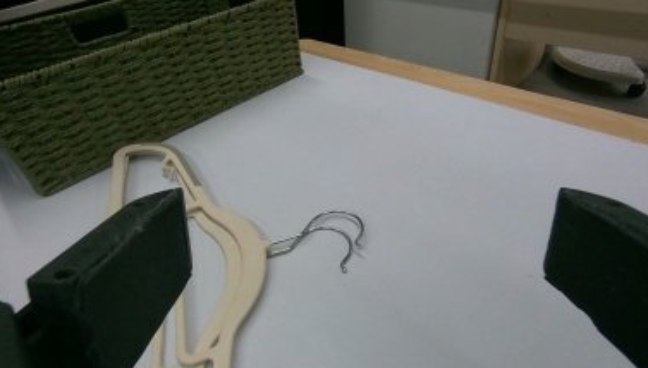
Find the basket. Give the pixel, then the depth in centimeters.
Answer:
[140,66], 40.6 centimeters

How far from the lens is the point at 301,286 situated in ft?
0.90

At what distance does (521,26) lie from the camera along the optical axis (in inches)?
51.87

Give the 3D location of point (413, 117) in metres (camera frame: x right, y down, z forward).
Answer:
(0.107, -0.079, 0.442)

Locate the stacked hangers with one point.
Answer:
(217, 255)

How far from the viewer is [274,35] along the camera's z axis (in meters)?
0.51

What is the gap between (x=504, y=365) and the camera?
21.5cm

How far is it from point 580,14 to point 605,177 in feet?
3.84

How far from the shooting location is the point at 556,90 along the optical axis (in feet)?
5.35

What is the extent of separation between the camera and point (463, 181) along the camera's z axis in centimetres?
34.4

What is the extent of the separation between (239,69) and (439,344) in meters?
0.41

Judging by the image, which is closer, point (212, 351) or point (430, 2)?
point (212, 351)

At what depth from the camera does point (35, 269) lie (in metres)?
0.32

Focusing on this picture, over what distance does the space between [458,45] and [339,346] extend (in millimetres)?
1498

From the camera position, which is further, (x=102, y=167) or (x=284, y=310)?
(x=102, y=167)

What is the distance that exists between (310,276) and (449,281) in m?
0.10

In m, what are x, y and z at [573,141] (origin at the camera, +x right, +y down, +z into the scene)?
(0.252, -0.043, 0.368)

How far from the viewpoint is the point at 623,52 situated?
115.2cm
